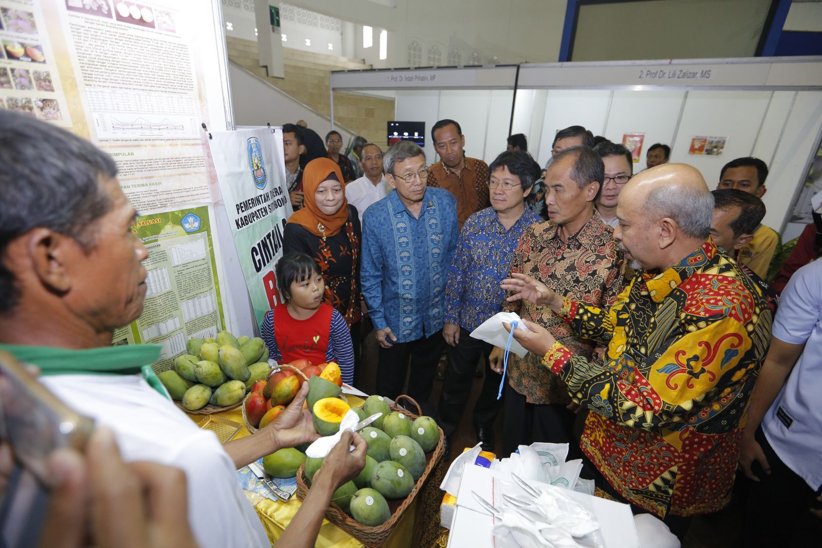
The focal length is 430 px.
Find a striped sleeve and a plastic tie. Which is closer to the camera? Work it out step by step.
Striped sleeve: at (340, 346), depth ~ 153.9 cm
Plastic tie: at (505, 358), depth ~ 118.7 cm
Comparison: 118.7 < 153.9
Answer: plastic tie
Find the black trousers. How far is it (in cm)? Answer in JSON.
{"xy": [464, 383], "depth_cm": 183.5}
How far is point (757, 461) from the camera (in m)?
1.271
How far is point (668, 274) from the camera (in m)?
0.992
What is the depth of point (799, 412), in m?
1.147
